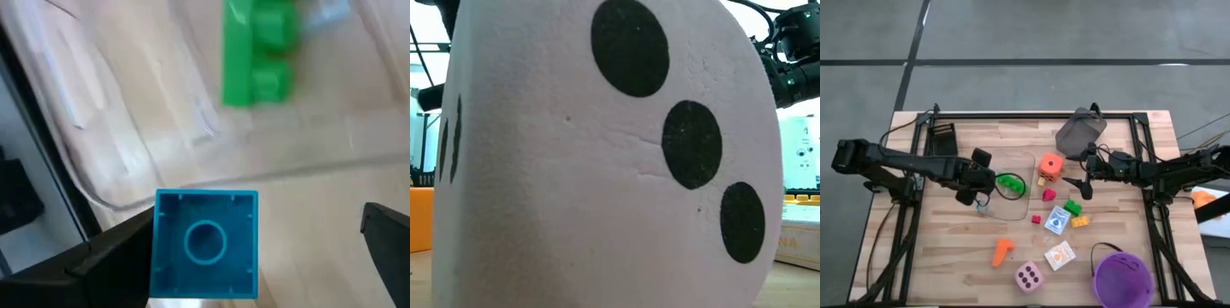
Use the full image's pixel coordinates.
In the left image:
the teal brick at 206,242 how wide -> A grasp on the teal brick at 206,242 requires a jaw opening of about 3.0 cm.
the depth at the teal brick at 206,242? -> From the lens, the teal brick at 206,242 is about 8.4 cm away.
